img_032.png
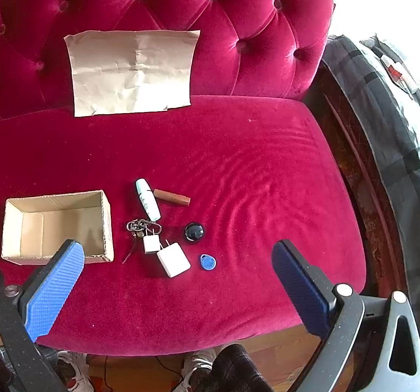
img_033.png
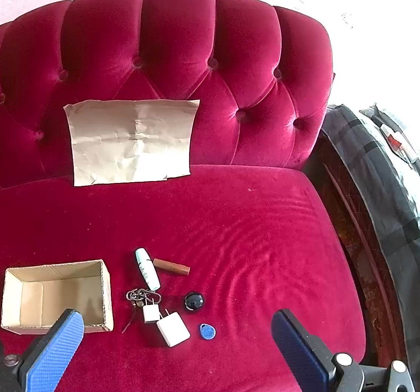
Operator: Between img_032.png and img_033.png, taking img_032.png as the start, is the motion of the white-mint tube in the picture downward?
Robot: Yes.
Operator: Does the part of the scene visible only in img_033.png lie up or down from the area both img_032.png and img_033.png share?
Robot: Up.
